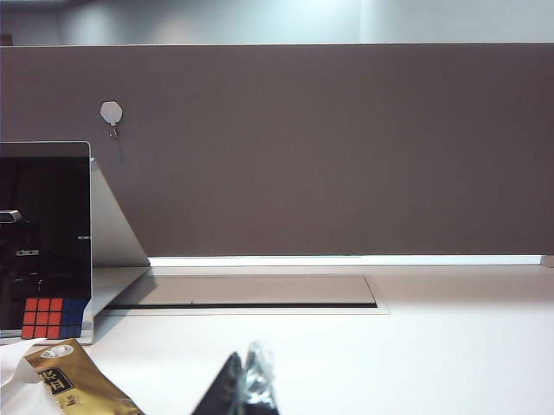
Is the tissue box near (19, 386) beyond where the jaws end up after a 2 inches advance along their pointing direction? yes
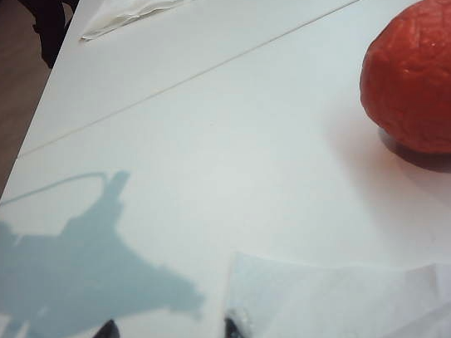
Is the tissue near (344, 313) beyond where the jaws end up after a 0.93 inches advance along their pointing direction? yes
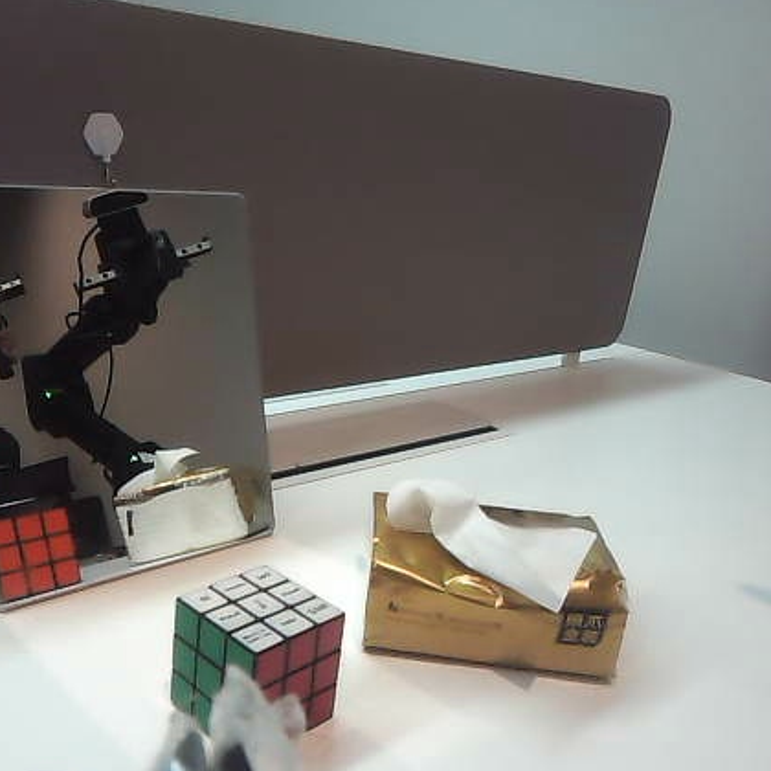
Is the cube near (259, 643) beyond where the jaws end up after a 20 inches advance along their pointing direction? no
